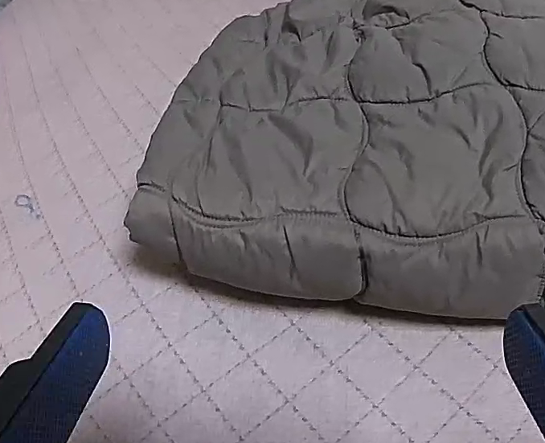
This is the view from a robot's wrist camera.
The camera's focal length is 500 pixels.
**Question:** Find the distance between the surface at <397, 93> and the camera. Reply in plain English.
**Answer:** The surface at <397, 93> sits about 28.9 centimeters away.

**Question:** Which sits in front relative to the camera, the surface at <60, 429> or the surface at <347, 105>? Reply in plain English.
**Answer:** The surface at <60, 429>, by the look of it.

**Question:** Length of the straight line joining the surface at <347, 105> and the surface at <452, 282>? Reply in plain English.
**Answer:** It comes to 12.5 centimeters.

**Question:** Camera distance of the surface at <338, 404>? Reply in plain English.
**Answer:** The surface at <338, 404> sits about 25.7 centimeters away.

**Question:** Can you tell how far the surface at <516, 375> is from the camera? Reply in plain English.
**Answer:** The depth is 10.5 centimeters.

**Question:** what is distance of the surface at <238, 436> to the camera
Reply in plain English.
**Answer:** It's 24.9 centimeters away.

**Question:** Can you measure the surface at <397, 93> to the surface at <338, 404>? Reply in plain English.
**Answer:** The distance is about 18.6 centimeters.

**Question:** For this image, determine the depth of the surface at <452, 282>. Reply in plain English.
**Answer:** I'd say 24.0 centimeters.

